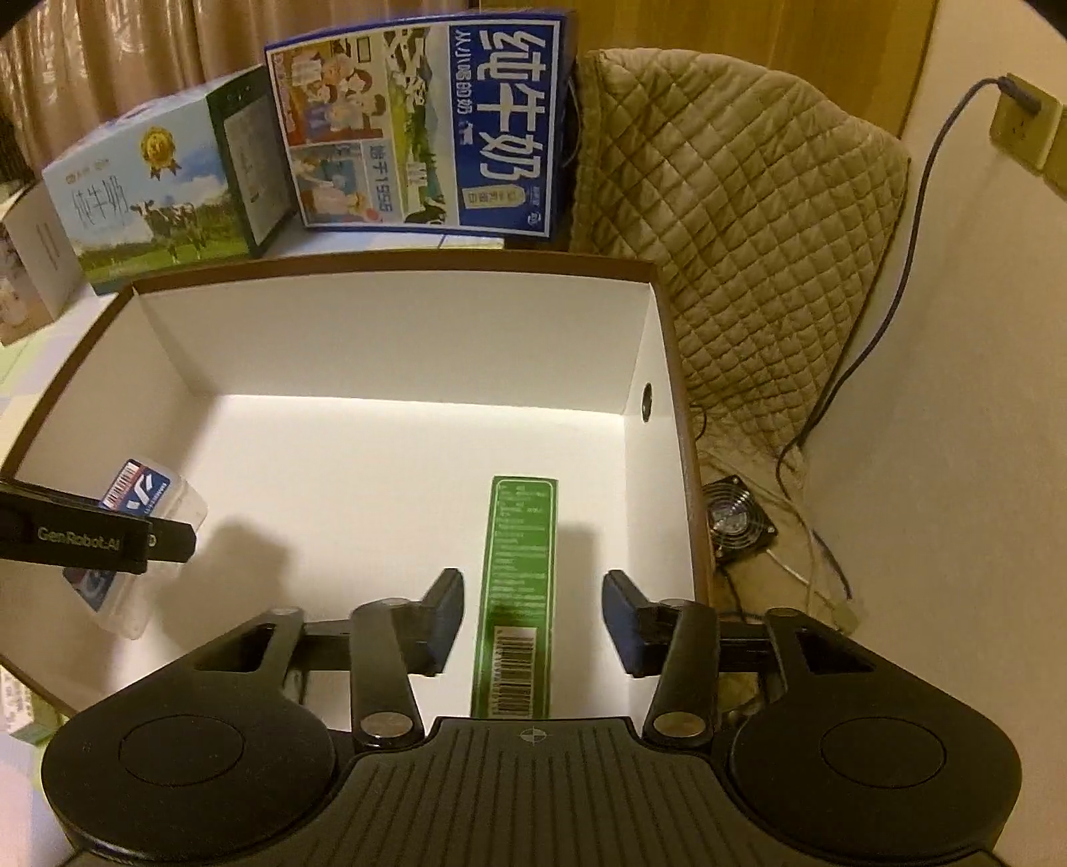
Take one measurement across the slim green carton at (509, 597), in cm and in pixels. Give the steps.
Actual span ~ 2.9 cm
Opposite edges: (480, 596), (553, 600)
Span in pixels = sqrt((553 - 480)**2 + (600 - 596)**2) = 73 px
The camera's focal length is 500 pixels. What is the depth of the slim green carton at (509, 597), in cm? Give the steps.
Depth = focal length * actual span / span in pixels = 500 * 2.9 / 73 = 19.9 cm
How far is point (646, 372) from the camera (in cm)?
25.3
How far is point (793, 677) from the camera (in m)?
0.063
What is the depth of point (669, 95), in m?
0.369
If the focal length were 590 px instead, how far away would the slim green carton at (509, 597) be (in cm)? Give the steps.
Depth = focal length * actual span / span in pixels = 590 * 2.9 / 73 = 23.4 cm
